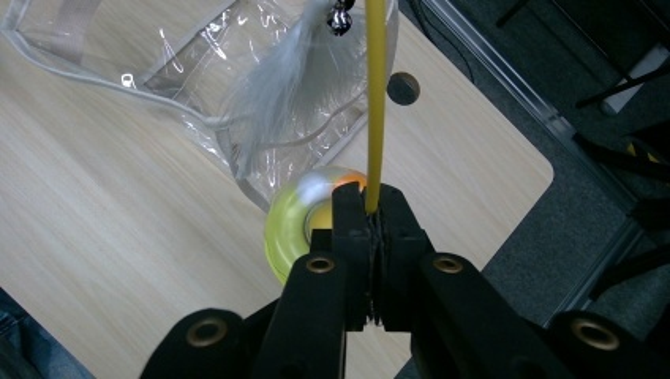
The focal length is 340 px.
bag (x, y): (158,48)
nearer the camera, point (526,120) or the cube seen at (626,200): No cube in view
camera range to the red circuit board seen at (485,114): Not in frame
